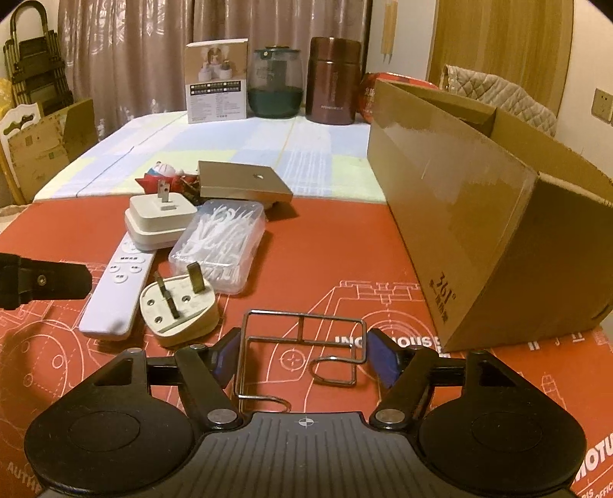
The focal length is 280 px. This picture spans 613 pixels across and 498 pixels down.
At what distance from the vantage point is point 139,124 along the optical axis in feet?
1.825

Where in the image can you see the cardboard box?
[459, 215]

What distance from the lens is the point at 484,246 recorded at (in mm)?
128

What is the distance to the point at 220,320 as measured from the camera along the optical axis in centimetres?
18.5

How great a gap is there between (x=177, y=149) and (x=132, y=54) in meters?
1.382

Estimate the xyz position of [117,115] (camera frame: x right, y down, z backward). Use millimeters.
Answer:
(-1136, -904, -1282)

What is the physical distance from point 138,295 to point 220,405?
0.150 metres

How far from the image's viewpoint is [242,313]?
191 mm

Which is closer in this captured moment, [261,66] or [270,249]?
[270,249]

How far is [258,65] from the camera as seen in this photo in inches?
19.01

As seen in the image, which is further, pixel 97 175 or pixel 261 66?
pixel 261 66

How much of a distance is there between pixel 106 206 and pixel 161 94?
1423 mm

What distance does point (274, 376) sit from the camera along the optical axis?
158 millimetres

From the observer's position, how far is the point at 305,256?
0.239 metres

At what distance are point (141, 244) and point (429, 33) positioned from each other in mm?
785

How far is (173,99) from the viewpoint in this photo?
1.283m

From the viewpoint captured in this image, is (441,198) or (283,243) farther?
(283,243)

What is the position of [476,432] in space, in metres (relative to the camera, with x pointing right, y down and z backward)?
(0.037, 0.036, -0.046)
